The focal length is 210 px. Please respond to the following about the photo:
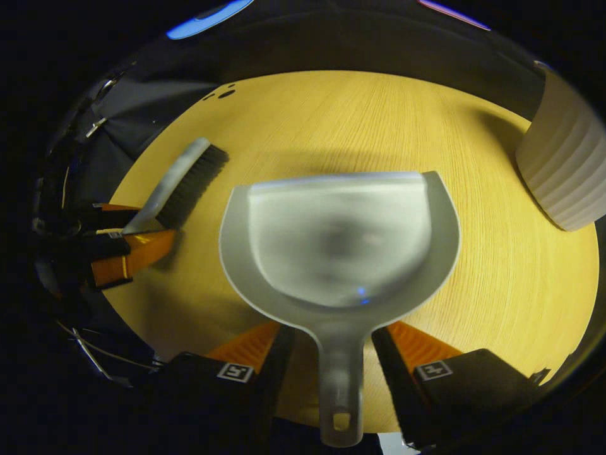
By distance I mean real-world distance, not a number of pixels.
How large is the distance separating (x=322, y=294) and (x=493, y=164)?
29.1 centimetres

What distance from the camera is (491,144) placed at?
0.182m

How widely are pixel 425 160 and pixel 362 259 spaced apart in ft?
0.534

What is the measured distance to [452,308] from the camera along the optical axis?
12.9cm

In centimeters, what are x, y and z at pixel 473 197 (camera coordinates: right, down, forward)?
(18.8, -4.1, 16.3)

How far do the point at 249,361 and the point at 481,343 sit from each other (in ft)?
0.660

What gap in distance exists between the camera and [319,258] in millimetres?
160

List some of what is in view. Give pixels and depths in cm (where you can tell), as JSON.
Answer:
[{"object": "desktop", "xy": [494, 265]}, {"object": "broom", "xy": [188, 180]}, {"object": "dustpan", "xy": [339, 236], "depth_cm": 16.1}]

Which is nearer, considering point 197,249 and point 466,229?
point 466,229

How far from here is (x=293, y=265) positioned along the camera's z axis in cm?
16.2

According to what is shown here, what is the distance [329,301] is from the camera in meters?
0.146

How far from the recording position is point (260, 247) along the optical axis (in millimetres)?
172

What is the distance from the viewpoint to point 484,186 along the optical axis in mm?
163

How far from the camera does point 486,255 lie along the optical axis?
0.447 ft

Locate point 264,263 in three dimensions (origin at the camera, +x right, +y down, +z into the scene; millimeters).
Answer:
(-33, 34, 166)

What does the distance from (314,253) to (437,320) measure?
12.9 cm
